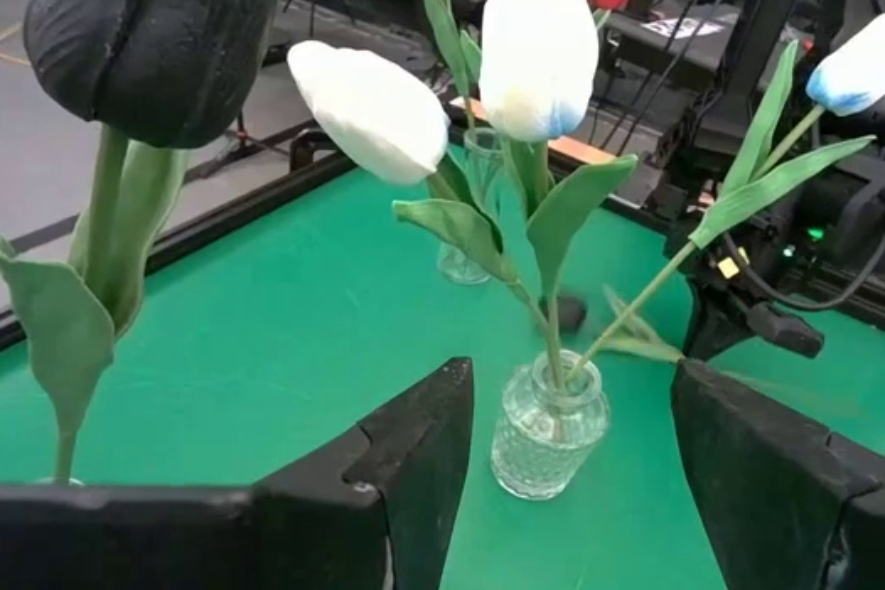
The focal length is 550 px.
tell me up or down in the wrist image to point at the near-black tulip at pixel (145, 53)
Up

Is the near-black tulip at pixel (145, 53) on the gripper's right or left side?
Left

how far left-right is the white tulip at pixel (538, 34) relative to the hand
Report lengths in m.
Left 0.004 m

Find the gripper-frame vertical offset from the pointing axis to the white tulip at pixel (538, 34). Report lengths in m.
Up 0.070 m

How much more forward travel do the fingers need to be level with the white tulip at pixel (538, 34)? Report lengths in m.
0.055 m

